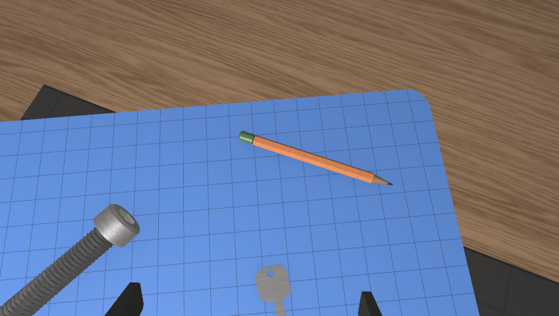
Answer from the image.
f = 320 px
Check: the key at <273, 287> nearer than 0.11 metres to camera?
No.

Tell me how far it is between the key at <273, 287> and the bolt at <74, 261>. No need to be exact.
0.12 metres.

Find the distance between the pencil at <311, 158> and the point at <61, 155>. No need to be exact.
0.17 metres.

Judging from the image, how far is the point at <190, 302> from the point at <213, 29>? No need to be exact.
1.23 metres.

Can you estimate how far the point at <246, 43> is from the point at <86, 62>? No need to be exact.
0.61 metres.

